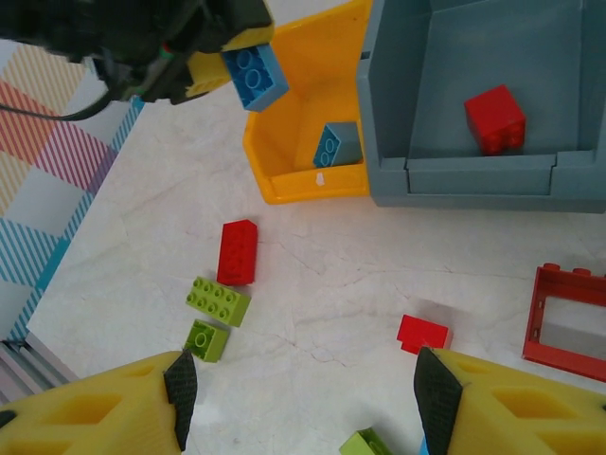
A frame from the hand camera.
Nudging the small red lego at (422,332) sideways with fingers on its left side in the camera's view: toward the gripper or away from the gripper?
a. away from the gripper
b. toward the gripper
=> a.
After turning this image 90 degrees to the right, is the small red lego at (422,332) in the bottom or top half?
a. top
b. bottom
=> b.
